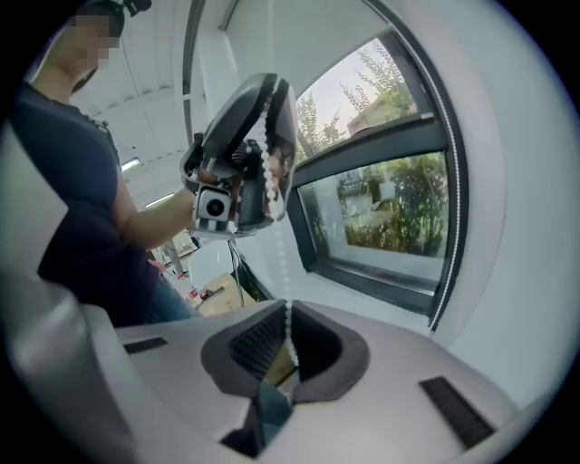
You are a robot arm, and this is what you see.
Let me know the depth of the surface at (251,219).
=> about 14 cm
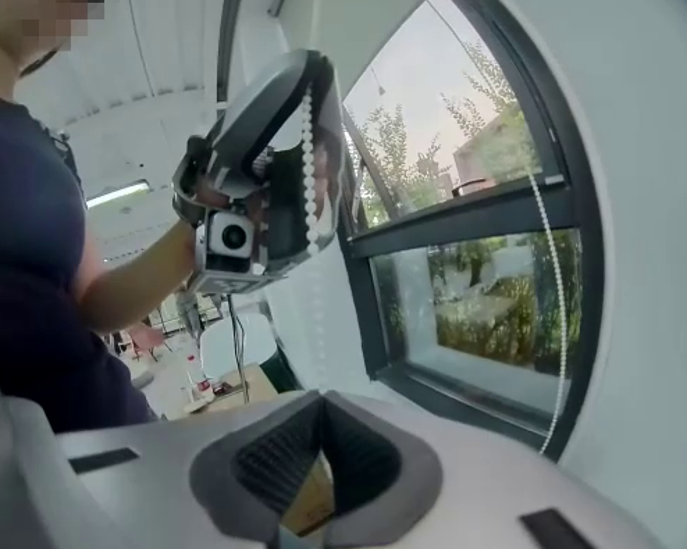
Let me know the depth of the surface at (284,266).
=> about 16 cm
